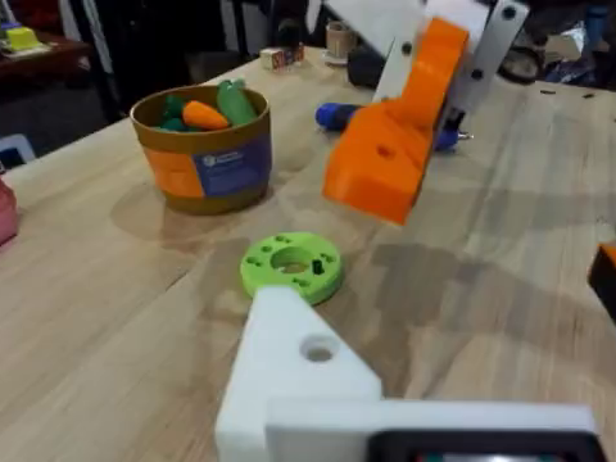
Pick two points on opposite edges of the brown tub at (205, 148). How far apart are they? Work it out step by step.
Actual size ≈ 12.4 cm
Edge pixels: (145, 155), (272, 143)
Size in pixels = √((272 - 145)² + (155 - 143)²) = 128 px
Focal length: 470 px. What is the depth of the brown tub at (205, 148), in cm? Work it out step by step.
Distance from the camera = focal length × actual size / size in pixels = 470 × 12.4 / 128 = 45.5 cm
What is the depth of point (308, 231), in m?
0.485
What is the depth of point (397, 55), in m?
0.303
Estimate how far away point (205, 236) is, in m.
0.474
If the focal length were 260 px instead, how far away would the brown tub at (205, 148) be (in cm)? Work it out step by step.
Distance from the camera = focal length × actual size / size in pixels = 260 × 12.4 / 128 = 25.2 cm
